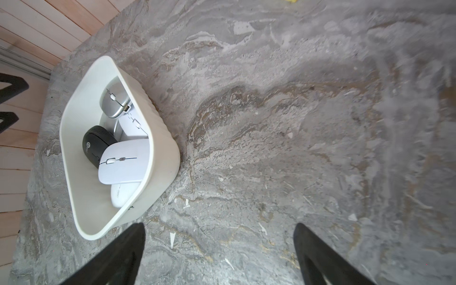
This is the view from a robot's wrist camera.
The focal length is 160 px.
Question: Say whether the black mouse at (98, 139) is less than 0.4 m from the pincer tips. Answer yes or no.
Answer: Yes

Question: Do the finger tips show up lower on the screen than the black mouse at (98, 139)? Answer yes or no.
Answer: Yes.

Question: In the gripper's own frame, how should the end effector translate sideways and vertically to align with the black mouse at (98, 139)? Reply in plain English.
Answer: To center the black mouse at (98, 139) on the tool axis, the gripper moves 20.3 cm left and 2.9 cm down.

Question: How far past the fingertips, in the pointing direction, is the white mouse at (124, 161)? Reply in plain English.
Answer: For the fingertips to be even with the white mouse at (124, 161), the arm must advance 11.8 cm.

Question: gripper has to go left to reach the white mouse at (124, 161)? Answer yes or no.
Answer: Yes

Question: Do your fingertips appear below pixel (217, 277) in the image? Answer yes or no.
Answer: No.

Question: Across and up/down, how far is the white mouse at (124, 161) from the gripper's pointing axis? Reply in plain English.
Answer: Aligning the claw with the white mouse at (124, 161) in the end effector's frame takes 13.0 cm left and 3.3 cm down.

